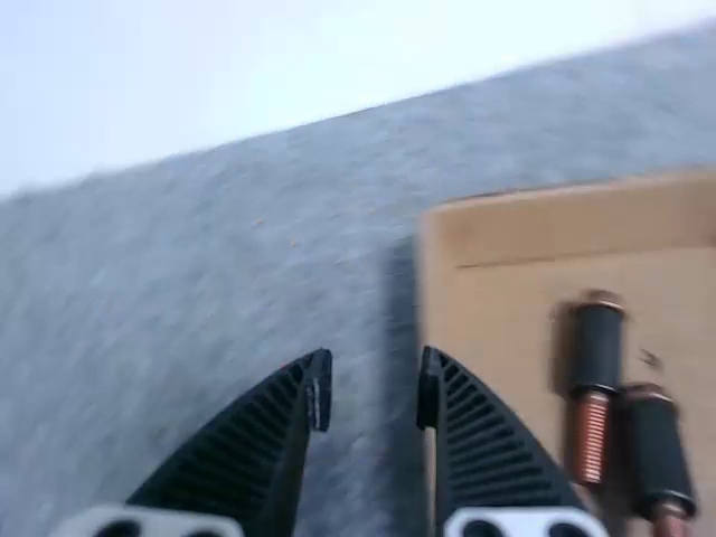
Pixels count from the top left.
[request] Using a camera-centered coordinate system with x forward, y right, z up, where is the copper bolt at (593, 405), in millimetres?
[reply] 179, 78, -48
